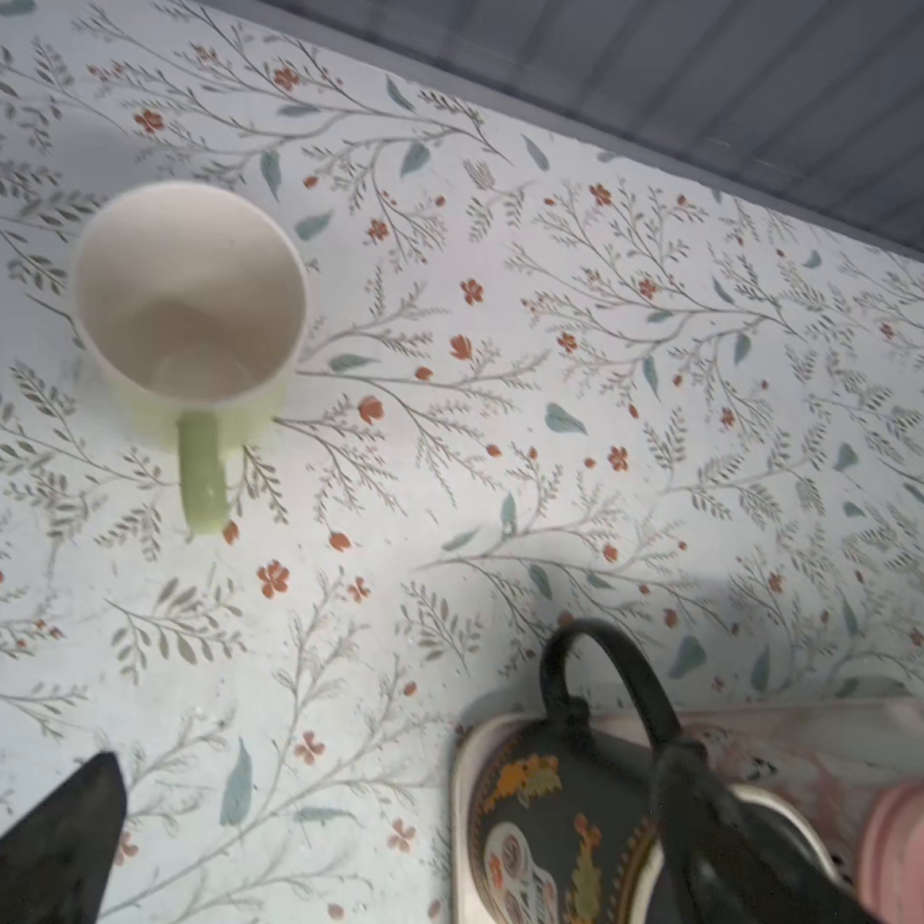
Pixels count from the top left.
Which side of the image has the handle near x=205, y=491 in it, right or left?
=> Left.
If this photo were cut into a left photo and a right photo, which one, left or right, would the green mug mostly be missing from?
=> Right.
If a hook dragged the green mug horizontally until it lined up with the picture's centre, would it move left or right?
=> Right.
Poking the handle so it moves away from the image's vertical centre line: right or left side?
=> Right.
